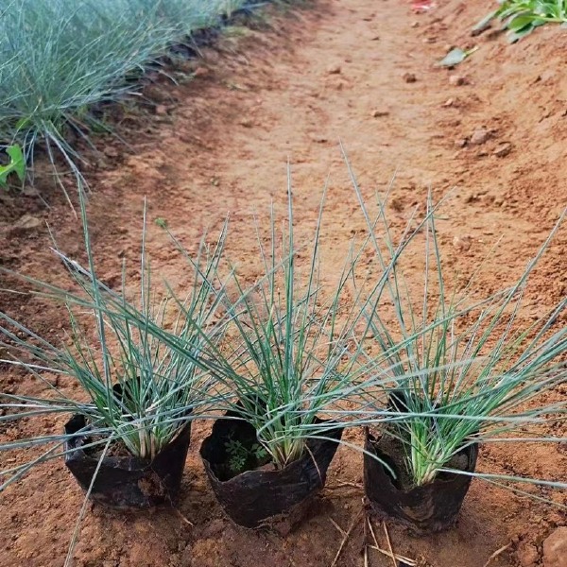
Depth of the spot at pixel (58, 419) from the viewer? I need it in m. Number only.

1.022

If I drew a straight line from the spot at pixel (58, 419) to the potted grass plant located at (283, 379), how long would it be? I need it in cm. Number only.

31.2

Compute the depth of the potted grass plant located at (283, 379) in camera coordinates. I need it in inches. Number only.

32.8

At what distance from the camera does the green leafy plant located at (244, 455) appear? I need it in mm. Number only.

882

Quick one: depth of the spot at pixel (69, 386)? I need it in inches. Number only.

42.0

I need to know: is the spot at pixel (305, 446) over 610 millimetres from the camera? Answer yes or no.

yes

